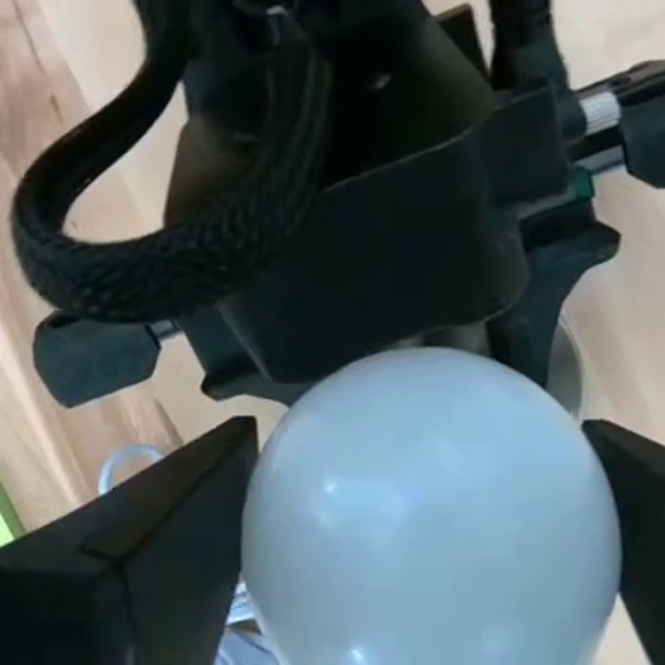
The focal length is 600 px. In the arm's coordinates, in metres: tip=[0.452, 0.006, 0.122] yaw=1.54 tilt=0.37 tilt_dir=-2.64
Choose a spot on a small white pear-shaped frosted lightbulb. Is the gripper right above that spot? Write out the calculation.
Small white pear-shaped frosted lightbulb: at (431, 544)
Where the gripper would land: (426, 438)
Error right in the image: about 0.004 m
Error up in the image: about -0.007 m
Image right, in the arm's axes = (cos(yaw), sin(yaw)) = (cos(1.54), sin(1.54)) = (0.031, 1.000)
Image up, in the arm's axes = (-sin(yaw), cos(yaw)) = (-1.000, 0.031)
Move = error right * image right + error up * image up = 0.004 * (0.031, 1.000) + (-0.007) * (-1.000, 0.031) = (0.007, 0.004) m
Target = tip + move = (0.452, 0.006) + (0.007, 0.004) = (0.459, 0.010) m
Distance to move = sqrt(0.007^2 + 0.004^2) = 0.008 m
Lined up (within 0.02 m)? 0.008 < 0.02, so yes
